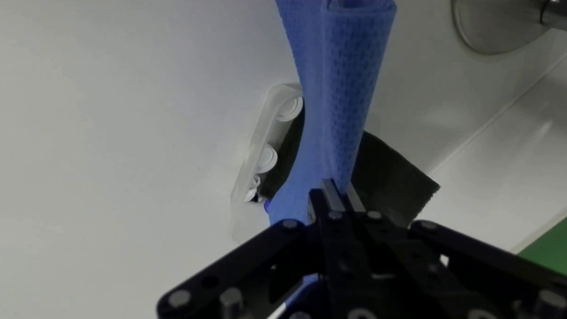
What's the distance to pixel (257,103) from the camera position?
In this image, the depth of pixel (257,103) is roughly 0.310 meters.
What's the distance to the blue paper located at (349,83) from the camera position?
In this image, the depth of the blue paper located at (349,83) is roughly 0.146 meters.
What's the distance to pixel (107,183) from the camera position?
In this image, the depth of pixel (107,183) is roughly 0.296 meters.
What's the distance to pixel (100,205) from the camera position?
In this image, the depth of pixel (100,205) is roughly 0.307 meters.
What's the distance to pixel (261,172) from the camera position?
In this image, the depth of pixel (261,172) is roughly 0.343 meters.
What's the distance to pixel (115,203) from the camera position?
In this image, the depth of pixel (115,203) is roughly 0.311 meters.
